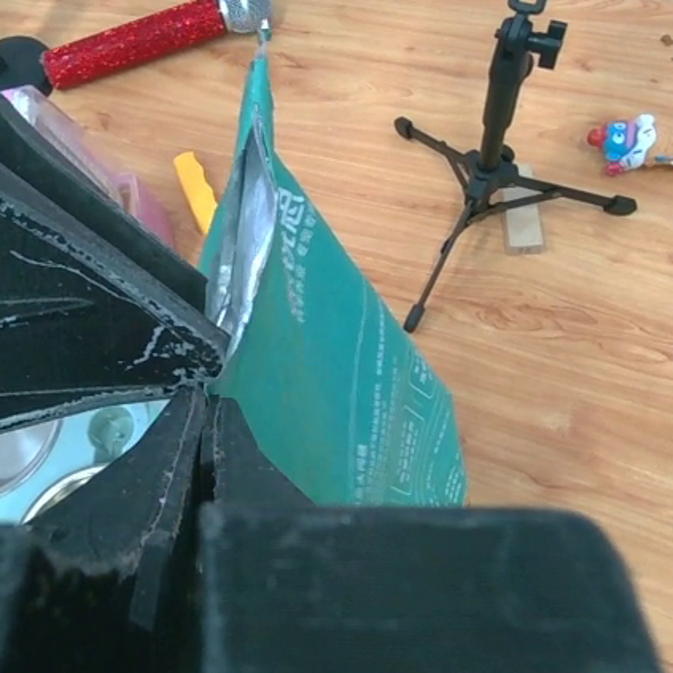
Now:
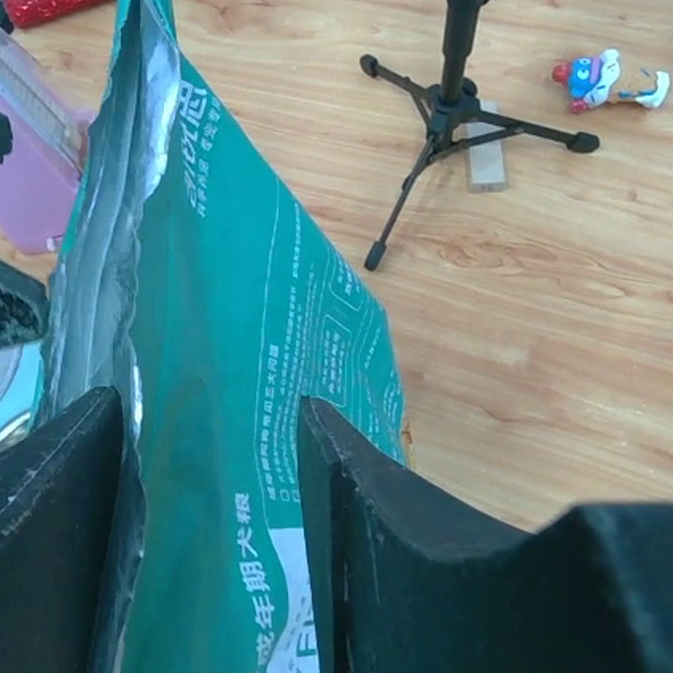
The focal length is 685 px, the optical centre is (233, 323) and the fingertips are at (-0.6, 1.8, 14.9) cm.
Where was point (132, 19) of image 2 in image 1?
[246, 152]
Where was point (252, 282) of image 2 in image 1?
[341, 382]
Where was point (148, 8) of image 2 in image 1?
[257, 141]
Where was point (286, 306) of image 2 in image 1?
[372, 404]
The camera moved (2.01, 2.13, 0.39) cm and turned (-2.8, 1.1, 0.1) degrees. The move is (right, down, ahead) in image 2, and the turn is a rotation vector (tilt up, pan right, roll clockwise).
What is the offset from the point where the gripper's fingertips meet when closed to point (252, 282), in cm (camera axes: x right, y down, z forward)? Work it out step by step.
Same point in image 1: (341, 382)
Lens distortion: small
Without the rotation = (341, 382) rotated by (2.8, -1.1, -0.1) degrees = (327, 348)
Parallax in x = 327 - 252 = 75 px
Pixels from centre = 327 - 233 = 94 px
Depth = (focal length * move right - pixels from centre * move ahead) / parallax = (685 * 2.01 - 94 * 0.39) / 75 = (1376.85 - 36.66) / 75 = 1340.19 / 75 = 17.9 cm
Right of the camera = (x - centre x) * depth / focal length = (252 - 233) * 17.9 / 685 = 0.5 cm
Down from the camera = (y - centre y) * depth / focal length = (282 - 323) * 17.9 / 685 = -1.1 cm
Offset = (right, down, depth) - fingertips = (0.5, -1.1, 17.9) - (-0.6, 1.8, 14.9) = (1.1, -2.9, 3.0) cm
Between the fingers? no
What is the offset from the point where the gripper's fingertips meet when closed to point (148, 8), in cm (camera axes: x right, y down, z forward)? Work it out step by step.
Same point in image 1: (257, 141)
Lens distortion: small
Without the rotation = (257, 141) rotated by (2.8, -1.1, -0.1) degrees = (244, 105)
Parallax in y = 105 - 8 = 97 px
Pixels from centre = 105 - 323 = -218 px
Depth = (focal length * move down - pixels from centre * move ahead) / parallax = (685 * 2.13 - (-218) * 0.39) / 97 = (1459.05 - (-85.02)) / 97 = 1544.07 / 97 = 15.9 cm
Right of the camera = (x - centre x) * depth / focal length = (148 - 233) * 15.9 / 685 = -2.0 cm
Down from the camera = (y - centre y) * depth / focal length = (8 - 323) * 15.9 / 685 = -7.3 cm
Offset = (right, down, depth) - fingertips = (-2.0, -7.3, 15.9) - (-0.6, 1.8, 14.9) = (-1.4, -9.1, 1.0) cm
Between the fingers? no
